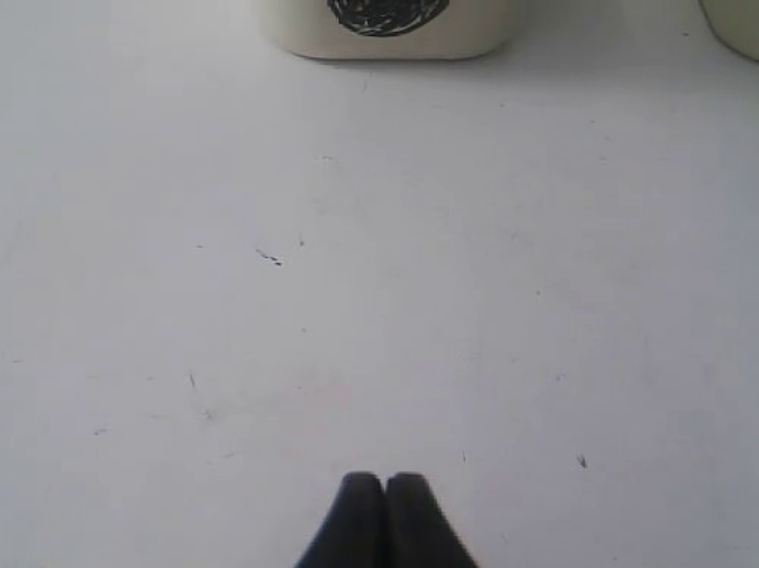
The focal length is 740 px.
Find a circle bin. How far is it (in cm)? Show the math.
Position in the image: (318, 29)
Endpoints: (263, 29), (510, 29)
Size in the image = 510 - 263 = 247 px
Real size ≈ 14.0 cm
Depth = focal length * real size / size in the image = 740 * 14.0 / 247 = 41.9 cm
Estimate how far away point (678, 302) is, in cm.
31.2
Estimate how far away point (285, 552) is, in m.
0.22
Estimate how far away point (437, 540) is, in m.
0.09
